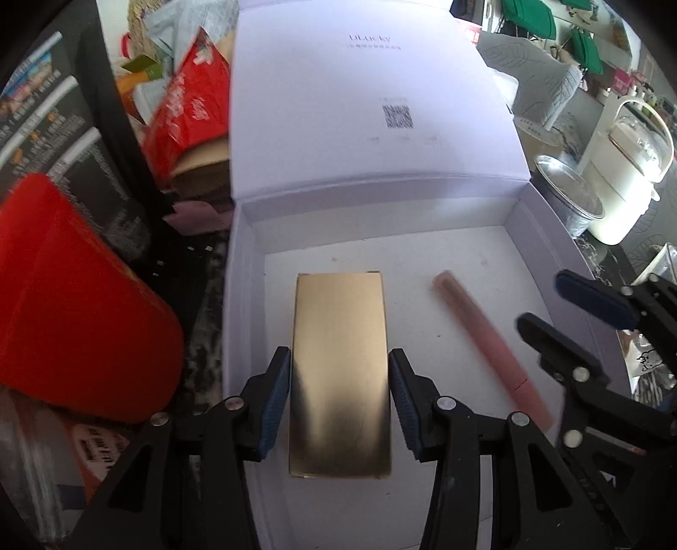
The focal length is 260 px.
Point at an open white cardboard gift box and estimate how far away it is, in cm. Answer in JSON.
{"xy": [246, 271], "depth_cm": 13.7}
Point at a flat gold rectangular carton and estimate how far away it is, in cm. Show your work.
Location: (341, 372)
Edges: (292, 375), (387, 375)
Size in pixels = 387 − 292 = 95 px
Real size ≈ 3.7 cm
Distance = focal length × real size ÷ size in pixels = 260 × 3.7 ÷ 95 = 10.1 cm
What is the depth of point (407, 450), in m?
0.120
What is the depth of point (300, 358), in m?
0.100
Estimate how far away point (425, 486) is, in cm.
10.8
